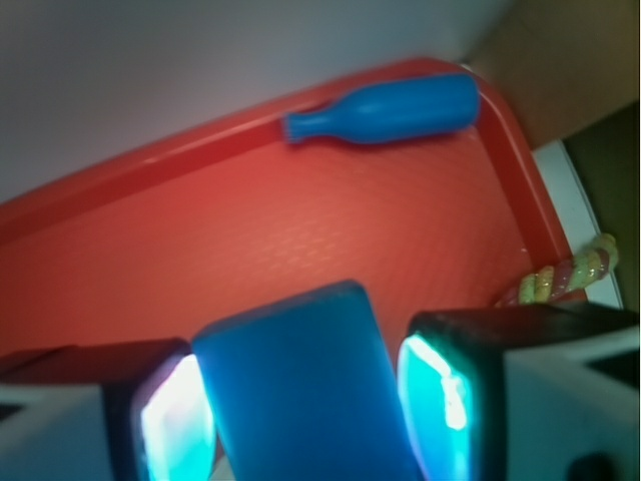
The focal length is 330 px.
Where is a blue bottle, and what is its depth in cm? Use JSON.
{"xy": [437, 104], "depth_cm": 17.9}
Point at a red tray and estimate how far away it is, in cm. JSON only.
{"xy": [216, 220], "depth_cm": 19.7}
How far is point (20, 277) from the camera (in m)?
0.188
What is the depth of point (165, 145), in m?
0.184
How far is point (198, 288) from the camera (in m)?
0.194
